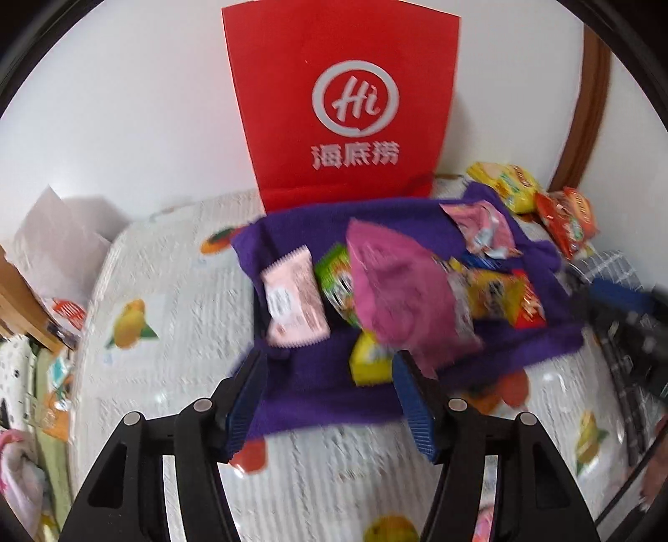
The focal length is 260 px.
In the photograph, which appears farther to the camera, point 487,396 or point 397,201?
point 397,201

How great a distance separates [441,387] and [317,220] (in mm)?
231

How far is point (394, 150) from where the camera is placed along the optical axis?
9.78 inches

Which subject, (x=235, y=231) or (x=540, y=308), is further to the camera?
(x=235, y=231)

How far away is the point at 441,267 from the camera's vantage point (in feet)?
0.548

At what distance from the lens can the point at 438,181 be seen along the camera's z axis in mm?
385

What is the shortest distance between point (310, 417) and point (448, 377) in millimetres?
103

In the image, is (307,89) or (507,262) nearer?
(307,89)

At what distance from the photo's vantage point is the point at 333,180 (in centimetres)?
27.4

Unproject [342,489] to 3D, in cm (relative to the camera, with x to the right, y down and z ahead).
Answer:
(1.0, 15.0, 15.0)

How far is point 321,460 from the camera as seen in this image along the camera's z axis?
164mm

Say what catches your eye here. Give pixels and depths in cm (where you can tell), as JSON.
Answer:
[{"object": "fruit-print tablecloth", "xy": [167, 334], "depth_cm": 22.8}, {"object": "pale pink packet", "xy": [294, 298], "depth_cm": 20.3}, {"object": "purple towel", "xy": [326, 388]}, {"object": "large magenta bag", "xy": [396, 296], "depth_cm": 16.7}, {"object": "red paper bag", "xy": [342, 100], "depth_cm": 19.5}]

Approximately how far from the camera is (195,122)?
0.268m

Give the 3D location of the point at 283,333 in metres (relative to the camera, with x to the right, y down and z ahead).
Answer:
(-0.037, 0.035, 0.201)

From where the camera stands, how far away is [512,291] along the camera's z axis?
18.6cm

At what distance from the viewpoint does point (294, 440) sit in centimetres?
17.2

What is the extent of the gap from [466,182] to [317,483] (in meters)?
0.466
